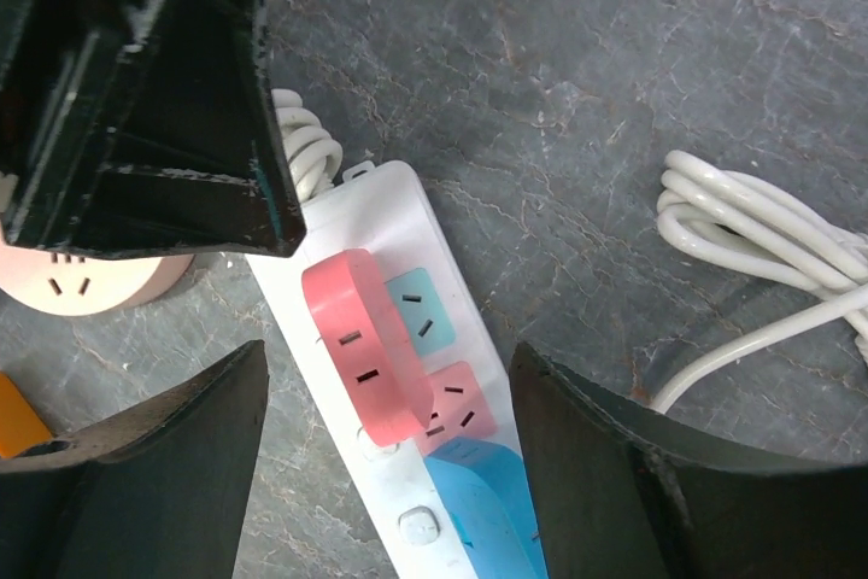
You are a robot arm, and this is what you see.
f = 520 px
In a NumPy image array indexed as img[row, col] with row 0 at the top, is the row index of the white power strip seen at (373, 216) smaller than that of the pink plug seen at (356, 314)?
yes
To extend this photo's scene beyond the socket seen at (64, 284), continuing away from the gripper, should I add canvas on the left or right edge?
left
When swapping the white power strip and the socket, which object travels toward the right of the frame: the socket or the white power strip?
the socket
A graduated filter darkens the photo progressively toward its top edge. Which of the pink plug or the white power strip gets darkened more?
the white power strip
